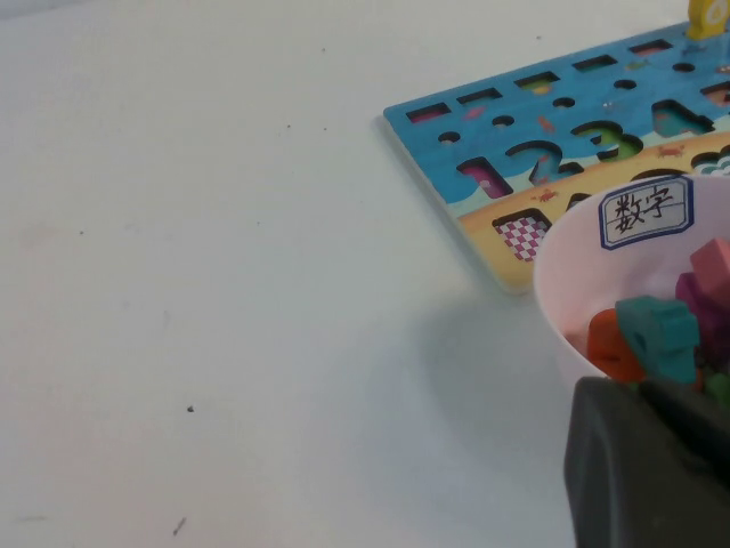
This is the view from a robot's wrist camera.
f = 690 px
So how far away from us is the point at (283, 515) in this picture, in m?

0.228

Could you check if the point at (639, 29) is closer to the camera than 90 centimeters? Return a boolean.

True

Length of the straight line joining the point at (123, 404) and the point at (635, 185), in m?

0.215

